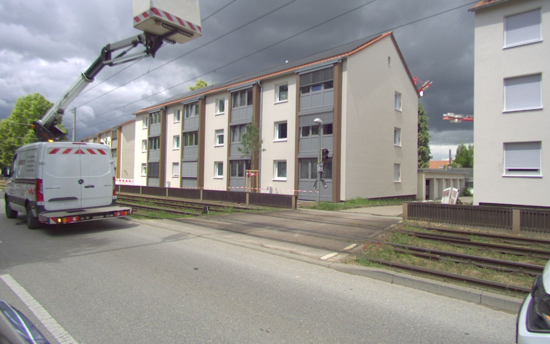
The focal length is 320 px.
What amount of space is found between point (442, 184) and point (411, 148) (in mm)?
9864

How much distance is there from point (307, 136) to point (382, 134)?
5.38 m

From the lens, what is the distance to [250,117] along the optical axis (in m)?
23.7

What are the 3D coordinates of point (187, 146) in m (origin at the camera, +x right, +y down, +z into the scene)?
(-8.24, -2.37, 30.28)

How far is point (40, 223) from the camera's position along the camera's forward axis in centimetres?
868

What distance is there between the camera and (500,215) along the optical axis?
877 centimetres

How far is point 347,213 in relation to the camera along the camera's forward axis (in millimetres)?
13554

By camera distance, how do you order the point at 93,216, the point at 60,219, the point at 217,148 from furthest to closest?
the point at 217,148, the point at 93,216, the point at 60,219

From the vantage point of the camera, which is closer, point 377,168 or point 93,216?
point 93,216

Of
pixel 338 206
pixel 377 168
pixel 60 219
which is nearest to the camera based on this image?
pixel 60 219

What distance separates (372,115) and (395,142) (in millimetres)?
4675

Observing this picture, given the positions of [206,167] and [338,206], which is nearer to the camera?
[338,206]

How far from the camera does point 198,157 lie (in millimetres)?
28077

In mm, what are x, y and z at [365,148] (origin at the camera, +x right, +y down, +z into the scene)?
(5712, -1459, 20163)

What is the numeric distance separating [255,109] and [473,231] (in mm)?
17008

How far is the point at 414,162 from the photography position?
2612 cm

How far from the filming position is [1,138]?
226 ft

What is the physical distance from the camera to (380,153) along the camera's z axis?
21702 millimetres

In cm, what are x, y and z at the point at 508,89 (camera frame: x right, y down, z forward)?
(981, -337, 1332)

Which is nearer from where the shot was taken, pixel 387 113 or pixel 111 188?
pixel 111 188

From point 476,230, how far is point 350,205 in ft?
24.0

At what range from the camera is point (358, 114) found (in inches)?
768

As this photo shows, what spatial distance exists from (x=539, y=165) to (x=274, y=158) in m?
14.4
